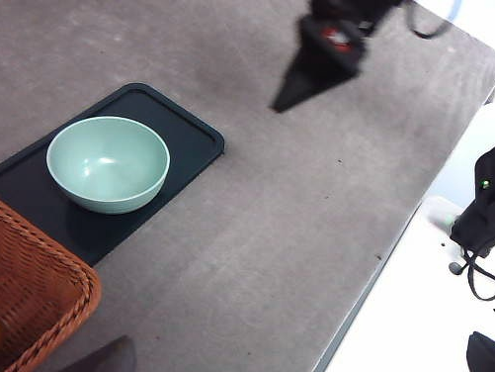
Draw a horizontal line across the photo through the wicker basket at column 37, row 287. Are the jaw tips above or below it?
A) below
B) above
A)
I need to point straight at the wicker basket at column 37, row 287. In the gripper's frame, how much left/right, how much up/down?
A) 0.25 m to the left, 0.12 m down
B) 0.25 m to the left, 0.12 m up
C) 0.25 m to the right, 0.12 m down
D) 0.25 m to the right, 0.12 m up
A)
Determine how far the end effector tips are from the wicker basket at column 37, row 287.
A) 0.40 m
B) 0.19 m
A)
